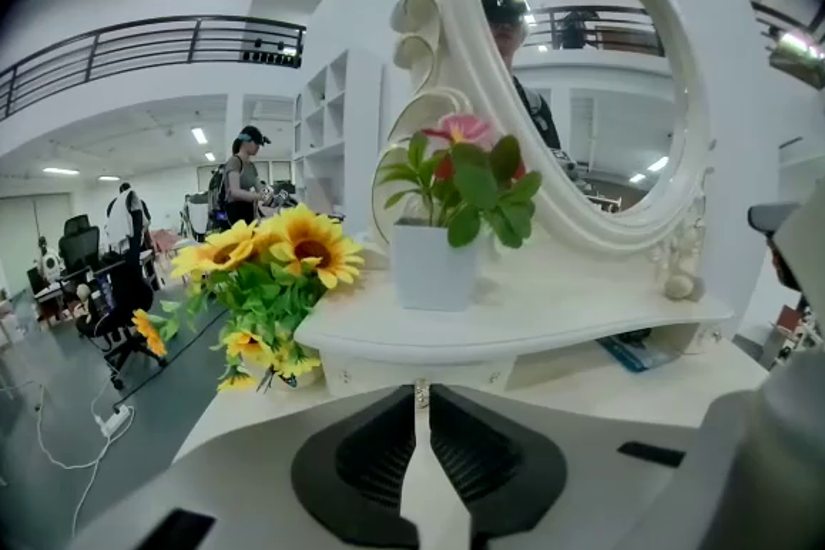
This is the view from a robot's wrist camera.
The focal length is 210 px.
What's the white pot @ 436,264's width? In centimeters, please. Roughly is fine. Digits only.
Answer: 6
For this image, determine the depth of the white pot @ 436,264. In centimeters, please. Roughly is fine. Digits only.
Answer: 15
